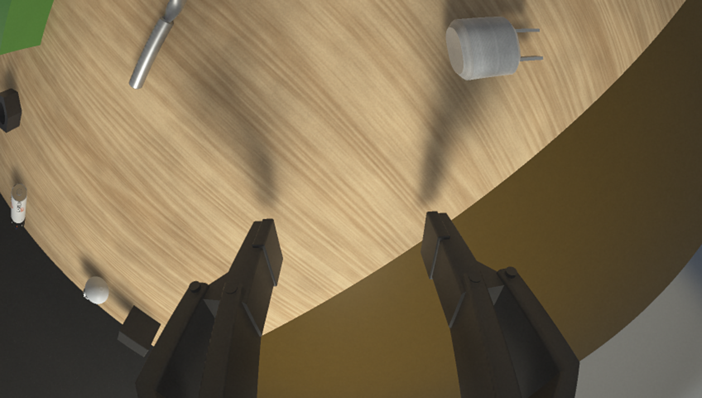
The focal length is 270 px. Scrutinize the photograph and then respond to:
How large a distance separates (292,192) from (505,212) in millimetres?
1118

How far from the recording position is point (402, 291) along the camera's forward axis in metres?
1.238

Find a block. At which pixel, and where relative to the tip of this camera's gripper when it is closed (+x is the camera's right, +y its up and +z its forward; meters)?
(138, 331), offset (-0.207, -0.111, 0.058)

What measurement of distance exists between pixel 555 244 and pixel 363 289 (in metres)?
1.042

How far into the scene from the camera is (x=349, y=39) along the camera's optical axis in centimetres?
9.9

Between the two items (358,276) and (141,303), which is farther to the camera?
(141,303)

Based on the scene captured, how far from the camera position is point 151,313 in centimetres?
20.1

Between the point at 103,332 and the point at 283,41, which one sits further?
the point at 103,332

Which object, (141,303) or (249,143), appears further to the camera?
(141,303)

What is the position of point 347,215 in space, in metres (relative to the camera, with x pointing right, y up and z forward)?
(-0.002, -0.009, 0.142)

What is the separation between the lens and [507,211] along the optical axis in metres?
1.014

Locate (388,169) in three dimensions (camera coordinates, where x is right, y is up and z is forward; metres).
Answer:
(0.018, 0.014, 0.129)

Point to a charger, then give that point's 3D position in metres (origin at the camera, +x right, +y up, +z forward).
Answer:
(485, 47), at (0.050, 0.056, 0.081)

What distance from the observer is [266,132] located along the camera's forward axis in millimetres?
119

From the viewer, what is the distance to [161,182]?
0.131 m

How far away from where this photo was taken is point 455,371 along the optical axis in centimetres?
181.3

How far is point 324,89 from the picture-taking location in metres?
0.110

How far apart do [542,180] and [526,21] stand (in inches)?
43.99

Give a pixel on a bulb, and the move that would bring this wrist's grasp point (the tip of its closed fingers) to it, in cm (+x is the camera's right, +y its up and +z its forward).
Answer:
[96, 290], offset (-23.8, -6.8, 3.7)

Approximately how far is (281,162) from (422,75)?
77 millimetres
